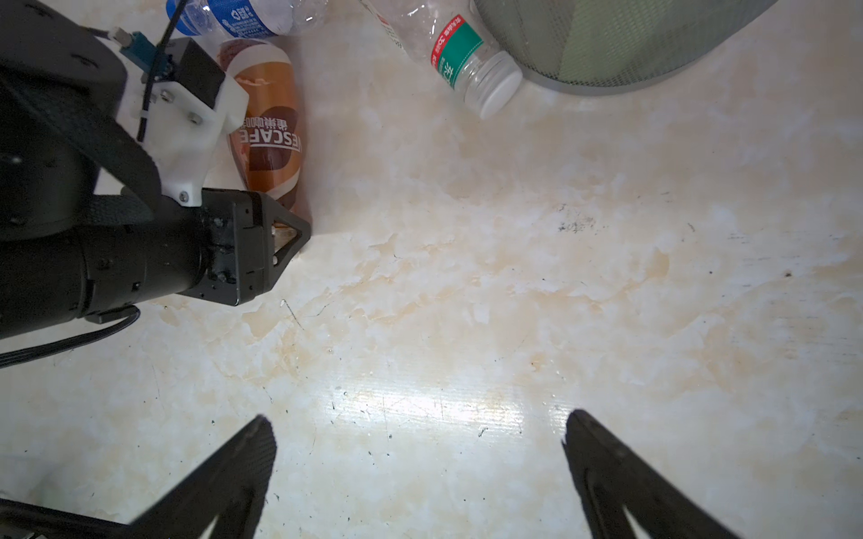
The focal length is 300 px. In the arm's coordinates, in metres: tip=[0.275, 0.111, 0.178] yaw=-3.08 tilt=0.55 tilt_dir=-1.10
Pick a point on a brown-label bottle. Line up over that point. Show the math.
Brown-label bottle: pixel (265, 143)
Spot straight below the gripper: (462, 326)
Error right in the picture ≈ -0.150 m
Error up in the picture ≈ 0.140 m
Picture right, in the arm's axes = (cos(yaw), sin(yaw)) = (cos(-3.08), sin(-3.08)) = (-0.998, -0.062)
Picture up, in the arm's axes = (-sin(yaw), cos(yaw)) = (0.062, -0.998)
Move = error right · picture right + error up · picture up = -0.150 · (-0.998, -0.062) + 0.140 · (0.062, -0.998) = (0.158, -0.130) m
New position = tip + move = (0.275, 0.111) + (0.158, -0.130) = (0.433, -0.019) m
Distance to move = √(0.158² + (-0.130)²) = 0.205 m
Lined up already (within 0.02 m)? 0.205 ≥ 0.02, so no
